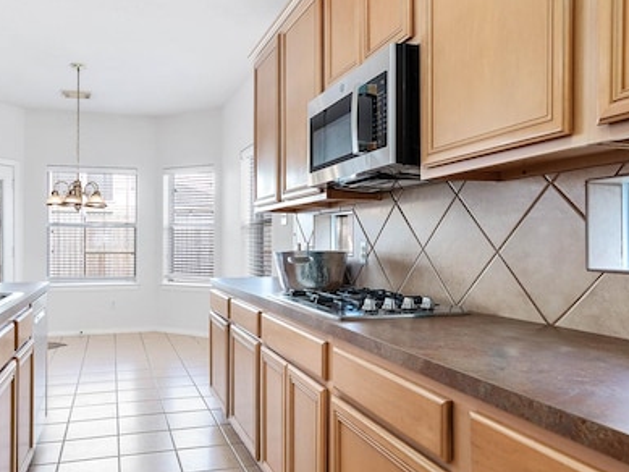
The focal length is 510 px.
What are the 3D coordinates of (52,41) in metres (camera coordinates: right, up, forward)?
(-2.09, 1.55, 3.87)

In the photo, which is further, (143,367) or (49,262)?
(49,262)

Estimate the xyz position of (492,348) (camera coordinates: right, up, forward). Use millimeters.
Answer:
(433, -279, 1313)

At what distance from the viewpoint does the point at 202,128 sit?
238 inches

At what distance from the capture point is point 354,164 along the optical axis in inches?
78.1

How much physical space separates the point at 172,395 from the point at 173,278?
2.63 metres

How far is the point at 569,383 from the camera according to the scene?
1004 mm

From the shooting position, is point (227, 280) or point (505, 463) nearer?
point (505, 463)

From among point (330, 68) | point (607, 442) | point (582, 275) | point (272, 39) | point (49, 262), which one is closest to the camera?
point (607, 442)

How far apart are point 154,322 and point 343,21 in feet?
16.5

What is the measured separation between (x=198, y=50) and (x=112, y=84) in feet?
4.37

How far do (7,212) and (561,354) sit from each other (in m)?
6.01

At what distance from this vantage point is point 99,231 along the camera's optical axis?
6109 millimetres

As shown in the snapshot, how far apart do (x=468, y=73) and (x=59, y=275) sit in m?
5.78

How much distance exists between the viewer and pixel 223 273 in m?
5.91

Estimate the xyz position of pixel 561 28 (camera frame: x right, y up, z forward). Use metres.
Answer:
(0.55, 0.46, 1.21)

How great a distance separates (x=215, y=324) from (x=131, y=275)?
334cm

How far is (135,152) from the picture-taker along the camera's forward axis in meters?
6.20

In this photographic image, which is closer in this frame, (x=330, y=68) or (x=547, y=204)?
(x=547, y=204)

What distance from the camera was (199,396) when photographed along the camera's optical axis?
148 inches

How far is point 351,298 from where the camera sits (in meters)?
2.08

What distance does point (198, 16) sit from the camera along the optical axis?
11.6 ft

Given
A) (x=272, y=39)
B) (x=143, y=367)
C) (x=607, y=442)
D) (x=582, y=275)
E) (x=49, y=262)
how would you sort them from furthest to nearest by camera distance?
(x=49, y=262) → (x=143, y=367) → (x=272, y=39) → (x=582, y=275) → (x=607, y=442)
